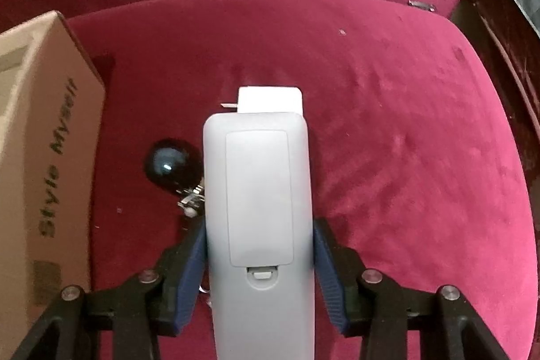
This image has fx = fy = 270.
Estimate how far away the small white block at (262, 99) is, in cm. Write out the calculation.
True span ≈ 5.1 cm
Opposite edges: (238, 98), (302, 101)
Span in pixels = √((302 − 238)² + (101 − 98)²) = 64 px
Depth = focal length × true span ÷ span in pixels = 270 × 5.1 ÷ 64 = 21.5 cm
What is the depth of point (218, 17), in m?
0.298
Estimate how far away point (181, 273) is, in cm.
7.9
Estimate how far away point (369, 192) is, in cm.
21.8
